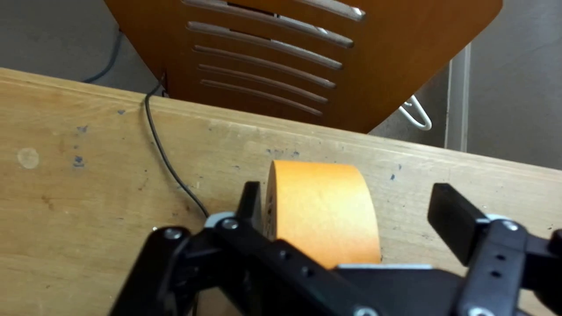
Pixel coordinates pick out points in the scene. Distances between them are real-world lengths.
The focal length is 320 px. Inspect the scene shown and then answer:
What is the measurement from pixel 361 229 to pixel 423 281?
0.229ft

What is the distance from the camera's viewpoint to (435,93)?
3.768 ft

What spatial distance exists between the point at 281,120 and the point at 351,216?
0.138m

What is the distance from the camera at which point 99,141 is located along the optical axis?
10.02 inches

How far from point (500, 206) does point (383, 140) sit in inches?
4.64

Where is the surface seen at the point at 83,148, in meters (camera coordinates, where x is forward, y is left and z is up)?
(0.252, 0.156, 0.009)

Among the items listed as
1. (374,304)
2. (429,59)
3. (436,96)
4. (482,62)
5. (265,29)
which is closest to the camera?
(374,304)

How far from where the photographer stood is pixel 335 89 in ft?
1.470

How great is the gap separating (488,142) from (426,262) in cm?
79.8

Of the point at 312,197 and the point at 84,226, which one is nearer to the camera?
the point at 312,197

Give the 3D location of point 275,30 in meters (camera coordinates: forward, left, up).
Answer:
(0.384, 0.010, 0.153)

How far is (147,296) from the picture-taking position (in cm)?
8.2

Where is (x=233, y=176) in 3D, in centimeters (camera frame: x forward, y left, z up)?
(26.2, 4.0, -1.4)

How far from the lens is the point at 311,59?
1.349 feet

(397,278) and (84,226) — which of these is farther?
(84,226)

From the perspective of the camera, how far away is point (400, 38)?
0.337 metres

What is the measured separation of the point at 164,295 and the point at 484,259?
8.8 centimetres

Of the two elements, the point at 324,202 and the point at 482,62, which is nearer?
the point at 324,202

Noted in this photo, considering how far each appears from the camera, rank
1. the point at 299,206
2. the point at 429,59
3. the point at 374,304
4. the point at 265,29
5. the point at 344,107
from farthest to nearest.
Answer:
the point at 344,107
the point at 265,29
the point at 429,59
the point at 299,206
the point at 374,304

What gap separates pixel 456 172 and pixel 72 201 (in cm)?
31.6

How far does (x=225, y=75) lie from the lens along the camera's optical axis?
48.3cm

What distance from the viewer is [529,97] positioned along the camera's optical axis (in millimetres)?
790

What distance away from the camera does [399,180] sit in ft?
0.911
